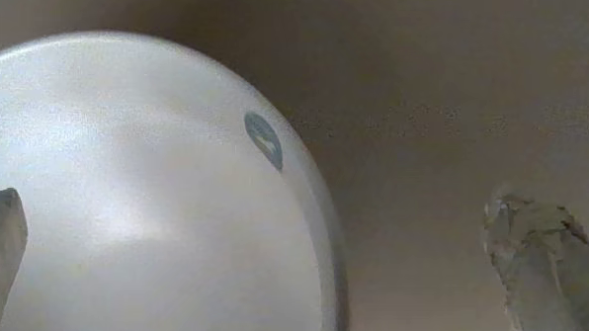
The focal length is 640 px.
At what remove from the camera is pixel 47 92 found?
0.498 feet

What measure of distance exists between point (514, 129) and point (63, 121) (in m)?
0.119

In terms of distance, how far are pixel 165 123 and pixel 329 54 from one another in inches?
2.36

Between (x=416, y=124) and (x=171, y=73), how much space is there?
0.074 m

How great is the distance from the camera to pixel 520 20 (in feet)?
0.628

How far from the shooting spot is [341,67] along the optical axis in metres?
0.192

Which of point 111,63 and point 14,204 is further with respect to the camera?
point 111,63

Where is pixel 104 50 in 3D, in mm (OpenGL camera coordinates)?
(-43, 25, -139)

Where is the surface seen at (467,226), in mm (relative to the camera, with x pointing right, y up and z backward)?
(44, -16, -170)

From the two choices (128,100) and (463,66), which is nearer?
(128,100)

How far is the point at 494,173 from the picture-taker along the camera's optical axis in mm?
175

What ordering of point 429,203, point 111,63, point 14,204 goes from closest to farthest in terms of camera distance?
1. point 14,204
2. point 111,63
3. point 429,203

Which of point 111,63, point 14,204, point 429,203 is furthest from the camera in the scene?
point 429,203

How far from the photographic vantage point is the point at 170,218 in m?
0.168

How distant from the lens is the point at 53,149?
0.165m

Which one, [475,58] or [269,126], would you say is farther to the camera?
[475,58]

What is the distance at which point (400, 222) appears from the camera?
0.565 feet

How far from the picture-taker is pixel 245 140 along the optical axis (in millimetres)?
140

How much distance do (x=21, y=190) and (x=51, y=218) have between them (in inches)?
0.43

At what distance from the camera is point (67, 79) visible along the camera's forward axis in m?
0.148

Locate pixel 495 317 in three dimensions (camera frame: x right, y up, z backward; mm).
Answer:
(49, -38, -161)

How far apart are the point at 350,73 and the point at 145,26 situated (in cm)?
6.9

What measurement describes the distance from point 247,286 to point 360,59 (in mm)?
77
